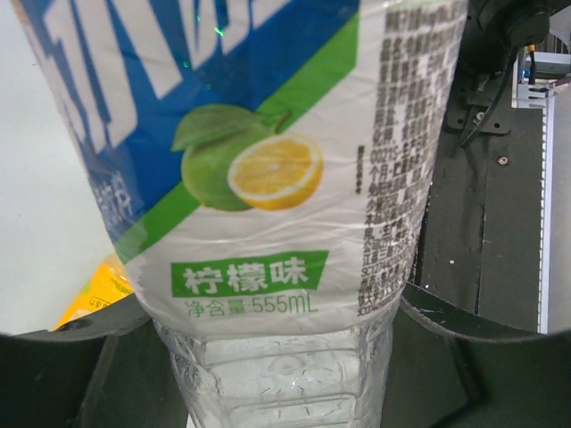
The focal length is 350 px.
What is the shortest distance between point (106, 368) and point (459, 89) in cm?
44.9

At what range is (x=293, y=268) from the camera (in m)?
0.065

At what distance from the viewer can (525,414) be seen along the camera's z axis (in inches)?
1.84

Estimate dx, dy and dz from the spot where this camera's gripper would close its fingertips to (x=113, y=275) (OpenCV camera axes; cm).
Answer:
(-17.2, 4.1, 19.5)

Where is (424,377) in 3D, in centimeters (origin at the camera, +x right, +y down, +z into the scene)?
(2.8, 3.4, 7.3)

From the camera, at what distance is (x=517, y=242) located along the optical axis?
0.367 m

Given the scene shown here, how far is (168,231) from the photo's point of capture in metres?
0.060

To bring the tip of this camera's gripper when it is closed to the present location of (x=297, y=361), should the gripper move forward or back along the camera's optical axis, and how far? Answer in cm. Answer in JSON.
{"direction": "back", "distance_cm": 7.1}

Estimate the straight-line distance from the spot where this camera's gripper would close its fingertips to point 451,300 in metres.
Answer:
0.285

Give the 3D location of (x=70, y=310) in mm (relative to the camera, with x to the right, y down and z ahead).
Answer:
(-221, 95, 350)

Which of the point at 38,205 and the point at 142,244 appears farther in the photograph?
the point at 38,205

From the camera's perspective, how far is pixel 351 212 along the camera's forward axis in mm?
60

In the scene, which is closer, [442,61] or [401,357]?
[442,61]

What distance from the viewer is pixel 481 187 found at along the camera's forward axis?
38.5cm

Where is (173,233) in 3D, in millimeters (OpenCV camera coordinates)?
(-20, 3, 60)

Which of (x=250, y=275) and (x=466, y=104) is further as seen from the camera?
(x=466, y=104)

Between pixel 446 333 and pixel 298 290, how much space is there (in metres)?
0.029

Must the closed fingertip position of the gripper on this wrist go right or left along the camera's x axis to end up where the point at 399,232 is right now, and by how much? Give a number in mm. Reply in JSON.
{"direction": "right", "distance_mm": 23}

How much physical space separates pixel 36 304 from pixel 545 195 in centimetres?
60.3

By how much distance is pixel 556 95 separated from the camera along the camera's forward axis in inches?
15.66

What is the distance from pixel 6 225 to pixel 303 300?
52.9 centimetres

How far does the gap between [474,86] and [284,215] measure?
1.411 ft

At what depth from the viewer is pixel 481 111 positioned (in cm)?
39.5

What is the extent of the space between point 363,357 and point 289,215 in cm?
4.7

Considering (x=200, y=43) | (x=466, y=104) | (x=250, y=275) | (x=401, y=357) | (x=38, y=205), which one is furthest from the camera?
(x=38, y=205)

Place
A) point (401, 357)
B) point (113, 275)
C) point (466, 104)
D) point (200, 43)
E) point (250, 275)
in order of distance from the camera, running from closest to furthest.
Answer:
point (200, 43) → point (250, 275) → point (401, 357) → point (113, 275) → point (466, 104)

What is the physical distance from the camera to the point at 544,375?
0.142ft
